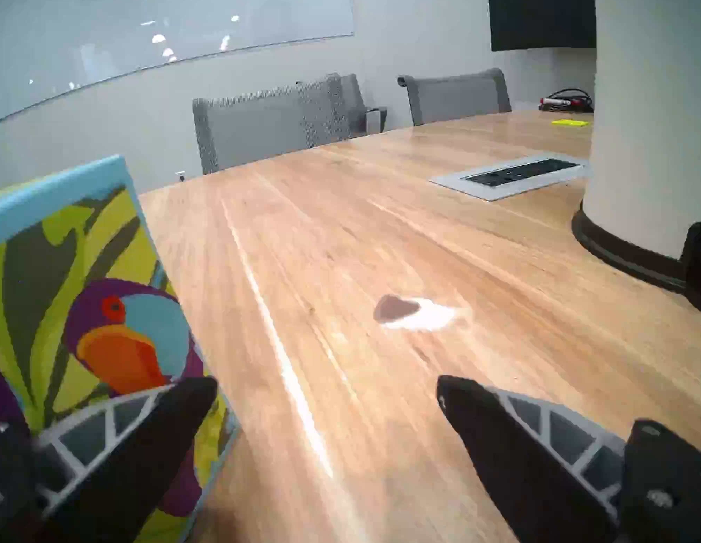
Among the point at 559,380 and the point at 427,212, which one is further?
the point at 427,212

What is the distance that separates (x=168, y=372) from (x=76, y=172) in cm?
6.9

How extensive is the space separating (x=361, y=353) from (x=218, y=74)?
2.54 metres

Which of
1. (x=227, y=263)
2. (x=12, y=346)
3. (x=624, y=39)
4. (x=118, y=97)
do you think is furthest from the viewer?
(x=118, y=97)

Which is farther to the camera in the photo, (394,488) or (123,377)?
(394,488)

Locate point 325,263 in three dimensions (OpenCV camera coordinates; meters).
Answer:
(-0.021, -0.008, 0.295)

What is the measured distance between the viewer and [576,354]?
17.1 cm

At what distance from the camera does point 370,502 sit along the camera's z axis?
12.0 centimetres

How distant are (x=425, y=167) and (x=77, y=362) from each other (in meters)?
0.54

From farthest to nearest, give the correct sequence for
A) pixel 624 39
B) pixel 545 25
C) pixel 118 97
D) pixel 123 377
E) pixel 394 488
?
pixel 118 97, pixel 545 25, pixel 624 39, pixel 394 488, pixel 123 377

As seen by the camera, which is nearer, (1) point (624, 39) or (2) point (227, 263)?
(1) point (624, 39)

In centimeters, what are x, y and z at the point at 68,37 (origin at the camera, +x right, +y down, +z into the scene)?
(-173.3, -149.6, 165.6)

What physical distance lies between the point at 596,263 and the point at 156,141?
256.6 centimetres

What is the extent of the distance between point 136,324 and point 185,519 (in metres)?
0.08

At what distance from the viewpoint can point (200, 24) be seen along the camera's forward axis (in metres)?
1.97

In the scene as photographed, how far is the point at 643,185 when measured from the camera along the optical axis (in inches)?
8.16

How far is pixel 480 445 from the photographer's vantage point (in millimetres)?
85

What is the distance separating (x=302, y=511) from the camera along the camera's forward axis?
0.390 feet

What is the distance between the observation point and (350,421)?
0.15 metres

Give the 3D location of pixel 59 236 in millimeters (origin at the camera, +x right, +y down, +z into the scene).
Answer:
(-67, -9, 68)

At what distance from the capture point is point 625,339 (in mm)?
175

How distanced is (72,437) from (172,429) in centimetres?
2.4

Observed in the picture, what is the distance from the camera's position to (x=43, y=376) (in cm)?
6.3
